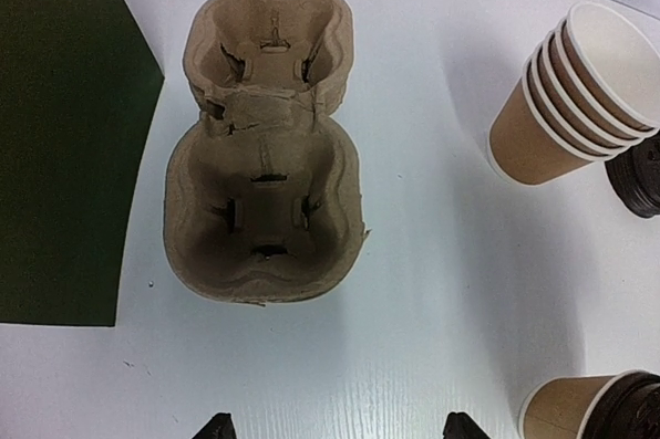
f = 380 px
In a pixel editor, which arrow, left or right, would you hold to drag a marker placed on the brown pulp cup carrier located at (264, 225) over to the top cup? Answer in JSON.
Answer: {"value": "right"}
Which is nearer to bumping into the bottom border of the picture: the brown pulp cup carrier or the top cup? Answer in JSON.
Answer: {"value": "the brown pulp cup carrier"}
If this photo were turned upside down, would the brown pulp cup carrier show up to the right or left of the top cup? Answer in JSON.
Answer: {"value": "right"}
